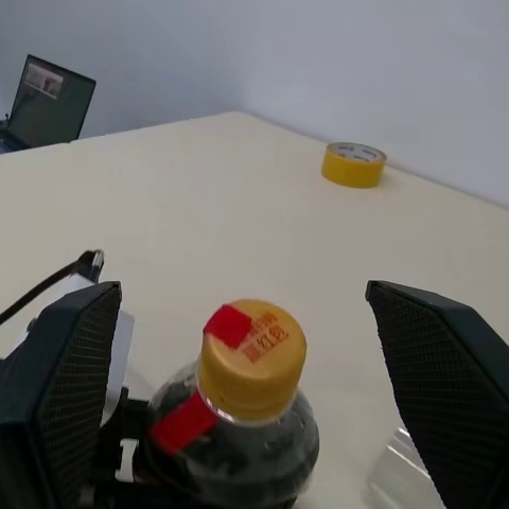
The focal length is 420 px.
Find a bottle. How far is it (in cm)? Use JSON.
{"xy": [231, 437], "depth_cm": 13.0}
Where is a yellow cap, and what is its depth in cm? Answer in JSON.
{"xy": [250, 379], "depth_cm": 10.9}
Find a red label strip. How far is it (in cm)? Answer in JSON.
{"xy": [229, 323], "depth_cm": 11.8}
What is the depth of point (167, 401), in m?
0.149
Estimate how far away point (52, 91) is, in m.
0.842
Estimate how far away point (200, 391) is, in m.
0.128
